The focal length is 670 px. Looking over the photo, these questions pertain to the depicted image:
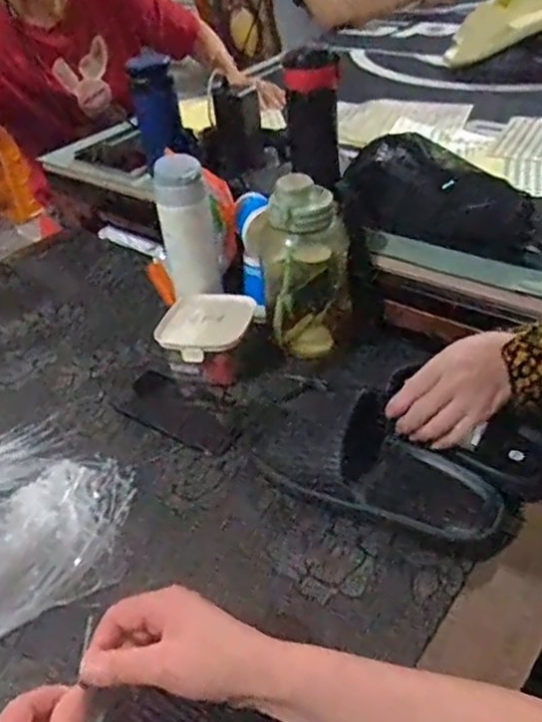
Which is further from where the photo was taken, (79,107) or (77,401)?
(79,107)

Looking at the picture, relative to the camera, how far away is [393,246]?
31.96 inches

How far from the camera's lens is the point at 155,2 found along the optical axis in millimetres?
1352

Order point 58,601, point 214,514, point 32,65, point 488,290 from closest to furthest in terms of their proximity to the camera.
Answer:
1. point 58,601
2. point 214,514
3. point 488,290
4. point 32,65

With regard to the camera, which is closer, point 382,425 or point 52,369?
point 382,425

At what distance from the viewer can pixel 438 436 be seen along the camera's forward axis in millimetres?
644

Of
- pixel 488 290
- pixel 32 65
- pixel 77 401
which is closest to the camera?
pixel 488 290

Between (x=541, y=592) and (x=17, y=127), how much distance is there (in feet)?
4.104

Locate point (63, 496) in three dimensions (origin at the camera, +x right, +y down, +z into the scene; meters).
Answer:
(-0.204, 0.133, 0.665)

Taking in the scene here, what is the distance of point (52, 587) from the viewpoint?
1.960 feet

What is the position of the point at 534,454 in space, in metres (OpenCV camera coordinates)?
(0.255, 0.090, 0.653)

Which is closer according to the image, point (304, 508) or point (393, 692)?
point (393, 692)

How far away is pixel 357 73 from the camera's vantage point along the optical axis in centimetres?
147.2

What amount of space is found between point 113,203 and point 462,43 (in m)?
0.749

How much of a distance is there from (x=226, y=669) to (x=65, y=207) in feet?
3.238

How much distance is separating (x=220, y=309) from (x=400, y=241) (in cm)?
23.5

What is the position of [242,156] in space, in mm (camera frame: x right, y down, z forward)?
(-45, -322, 1043)

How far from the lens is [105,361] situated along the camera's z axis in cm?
86.1

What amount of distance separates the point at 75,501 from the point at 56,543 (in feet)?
0.151

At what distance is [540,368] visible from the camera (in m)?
0.614

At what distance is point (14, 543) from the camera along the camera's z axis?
2.049ft

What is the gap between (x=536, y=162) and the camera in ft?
3.105

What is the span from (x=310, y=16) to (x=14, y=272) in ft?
4.218
